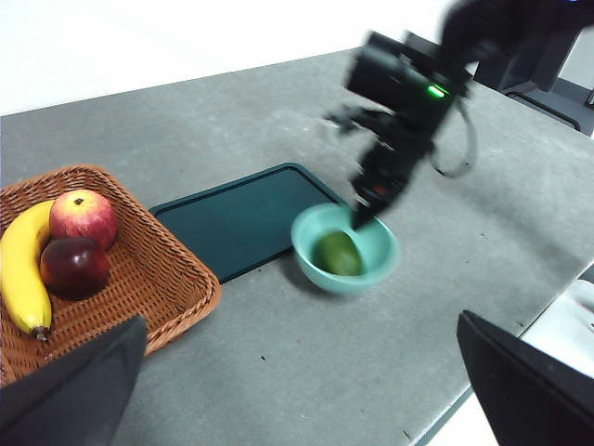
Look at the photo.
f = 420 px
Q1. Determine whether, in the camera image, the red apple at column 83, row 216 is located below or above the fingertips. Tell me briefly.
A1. In the camera image, the red apple at column 83, row 216 is above the fingertips.

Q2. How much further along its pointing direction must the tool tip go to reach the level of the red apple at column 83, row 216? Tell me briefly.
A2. The red apple at column 83, row 216: 12.9 inches.

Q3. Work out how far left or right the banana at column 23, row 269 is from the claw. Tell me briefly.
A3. Estimate: 11.1 inches left.

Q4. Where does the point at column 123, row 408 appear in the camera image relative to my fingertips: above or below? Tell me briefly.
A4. The point at column 123, row 408 appears below the fingertips in the camera image.

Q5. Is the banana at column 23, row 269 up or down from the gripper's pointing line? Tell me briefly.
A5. You'd move down.

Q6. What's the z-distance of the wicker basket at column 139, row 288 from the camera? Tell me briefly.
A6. Somewhere near 18.7 inches.

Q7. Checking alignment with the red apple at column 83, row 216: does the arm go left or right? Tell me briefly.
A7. left

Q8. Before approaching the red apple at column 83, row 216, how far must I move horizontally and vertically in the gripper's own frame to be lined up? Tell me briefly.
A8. Go 9.4 inches left and 3.3 inches down.

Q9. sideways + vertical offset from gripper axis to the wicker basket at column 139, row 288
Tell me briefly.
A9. Move the gripper 7.3 inches left and 6.5 inches down.

